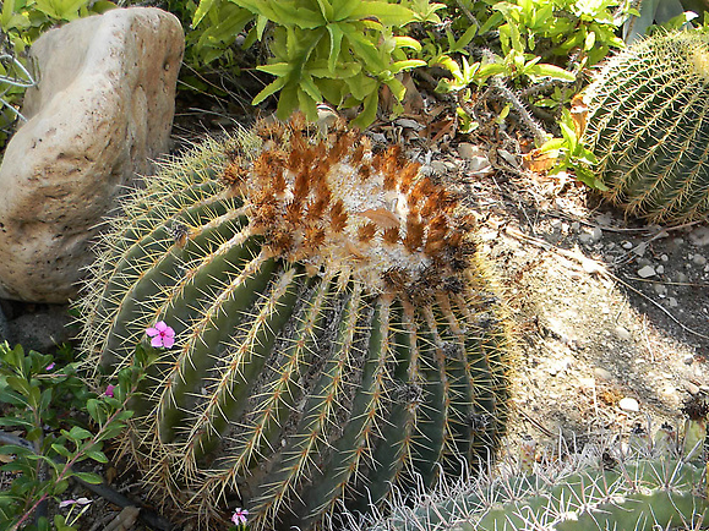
Input: distance camera the small gray rock at pixel 42,329
Roughly is fine.
Output: About 48 inches
Input: Give me the longest visible dimension of the porous limestone rock at pixel 78,147. Roughly is fine.
Output: About 16 inches
Input: Length of the straight line joining the small gray rock at pixel 42,329 and the porous limestone rock at pixel 78,147? Roughly is fine.
Output: About 11 inches
